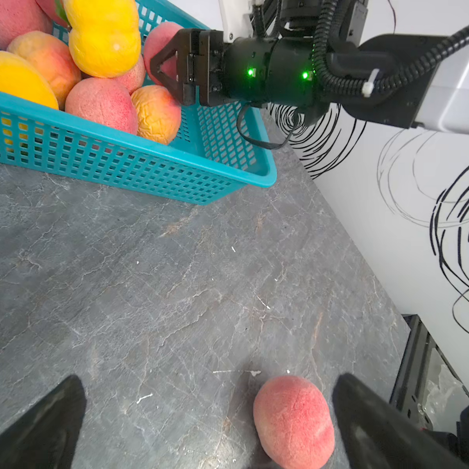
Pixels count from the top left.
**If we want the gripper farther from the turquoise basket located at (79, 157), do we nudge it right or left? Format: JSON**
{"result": "right"}

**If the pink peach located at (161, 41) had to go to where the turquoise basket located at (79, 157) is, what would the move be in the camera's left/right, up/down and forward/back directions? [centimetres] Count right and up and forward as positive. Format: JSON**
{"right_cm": -6.6, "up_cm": -15.1, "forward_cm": -6.7}

